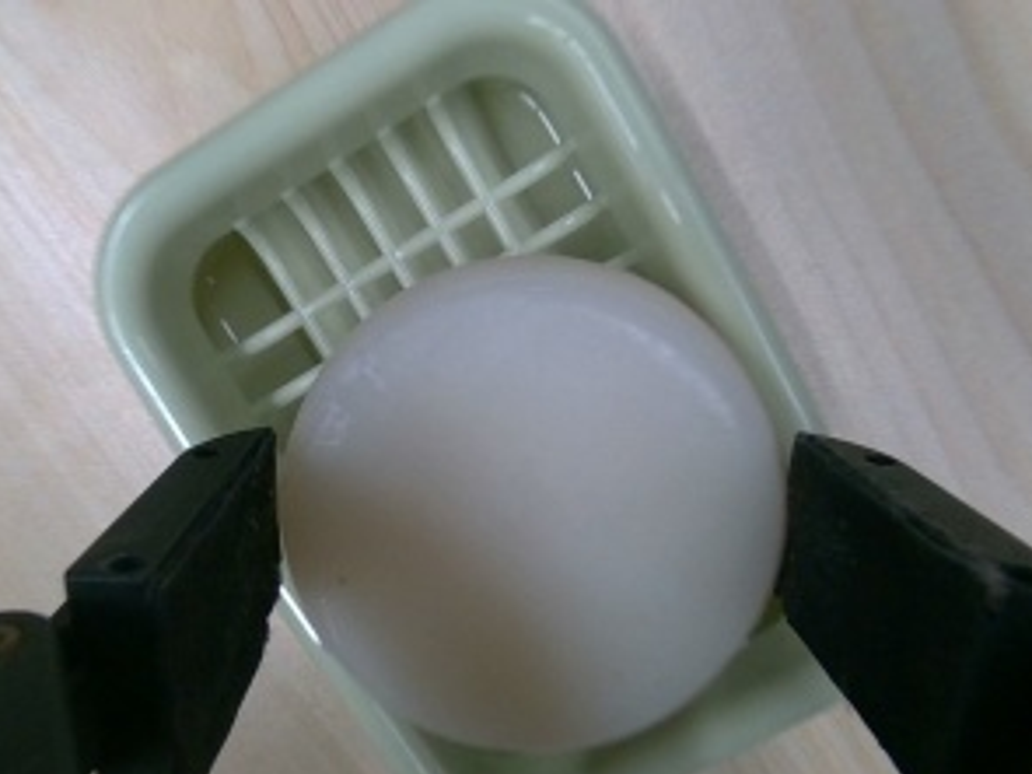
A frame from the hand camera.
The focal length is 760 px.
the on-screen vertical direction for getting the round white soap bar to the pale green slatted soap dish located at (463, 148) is up
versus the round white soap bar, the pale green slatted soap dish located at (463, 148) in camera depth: farther
